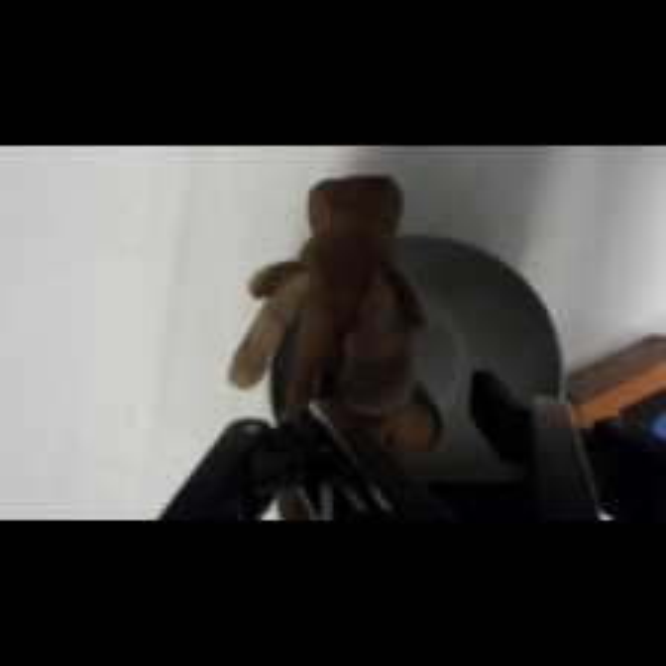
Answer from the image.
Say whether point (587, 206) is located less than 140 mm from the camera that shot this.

No.

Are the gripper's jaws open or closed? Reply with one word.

Open

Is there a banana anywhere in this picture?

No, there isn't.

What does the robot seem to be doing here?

It seems to be moving a brown plush toy into or out of a grey dish.

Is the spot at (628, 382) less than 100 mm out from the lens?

No.

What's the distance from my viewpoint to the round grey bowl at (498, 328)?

In this image, the depth of the round grey bowl at (498, 328) is roughly 244 mm.

